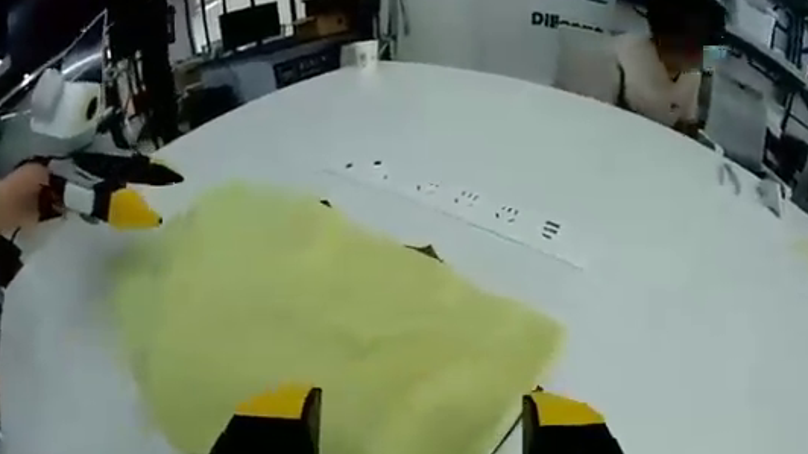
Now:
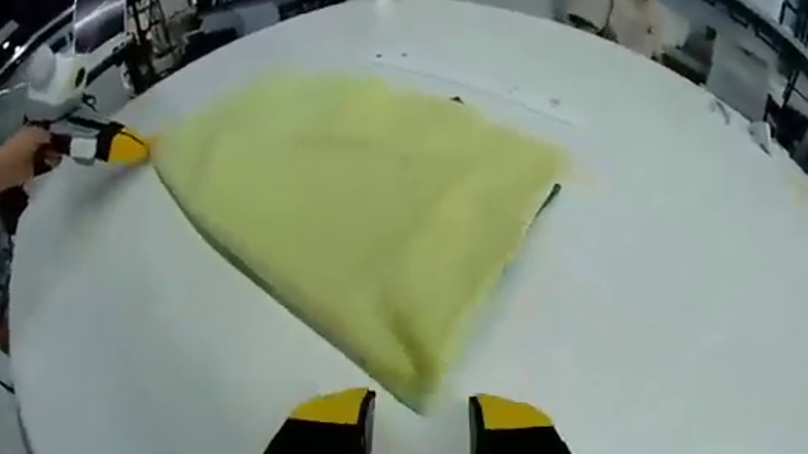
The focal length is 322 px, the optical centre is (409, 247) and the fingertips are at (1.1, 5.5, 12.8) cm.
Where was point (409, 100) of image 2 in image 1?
[375, 250]
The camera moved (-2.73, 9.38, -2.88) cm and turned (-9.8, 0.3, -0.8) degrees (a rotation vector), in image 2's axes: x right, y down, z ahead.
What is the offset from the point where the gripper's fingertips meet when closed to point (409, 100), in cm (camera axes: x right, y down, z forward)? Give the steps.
In image 1: (375, 250)
Lens distortion: too large to triangulate
Estimated depth ~ 27.3 cm
Right of the camera ~ 0.0 cm
Down from the camera ~ -13.4 cm
From the fingertips = (right, down, depth) - fingertips = (0.0, -13.4, 27.3) - (1.1, 5.5, 12.8) = (-1.1, -18.9, 14.5) cm
Between the fingers? no
